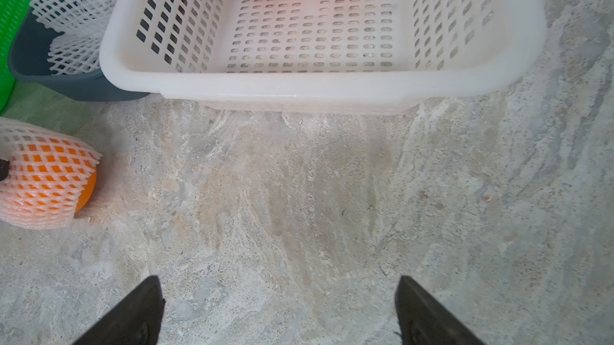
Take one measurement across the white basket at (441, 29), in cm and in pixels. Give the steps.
Real size ≈ 26.7 cm
Edge pixels: (115, 8), (543, 8)
Size in pixels = 543 − 115 = 428 px
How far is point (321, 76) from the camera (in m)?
0.144
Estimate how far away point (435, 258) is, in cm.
19.1
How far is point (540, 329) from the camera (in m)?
0.167
